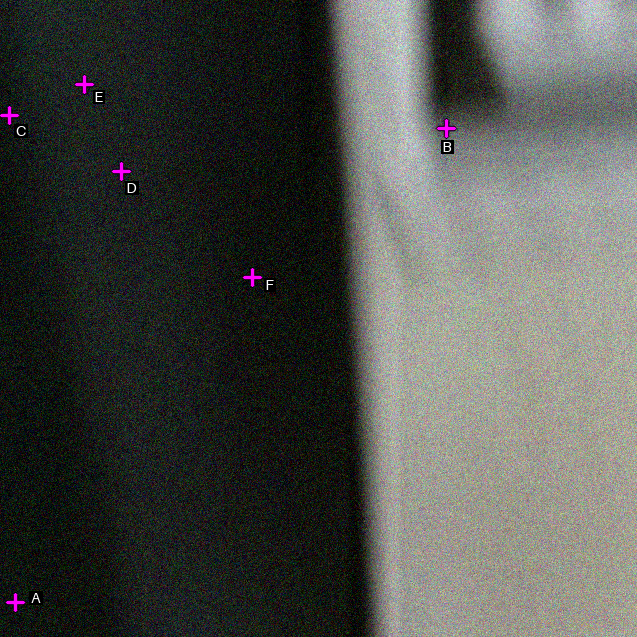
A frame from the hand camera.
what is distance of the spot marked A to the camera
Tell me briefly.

Depth: 10.8 cm.

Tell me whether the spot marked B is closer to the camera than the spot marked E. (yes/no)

yes

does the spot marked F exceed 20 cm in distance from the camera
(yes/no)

no

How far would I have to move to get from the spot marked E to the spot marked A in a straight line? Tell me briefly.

3.2 cm or so.

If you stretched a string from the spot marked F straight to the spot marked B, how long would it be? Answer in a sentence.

The distance is about 3.6 cm.

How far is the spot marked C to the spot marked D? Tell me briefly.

~1.1 cm

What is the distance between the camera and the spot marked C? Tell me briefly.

10.1 cm, roughly.

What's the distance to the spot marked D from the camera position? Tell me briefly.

About 10.0 cm from the camera.

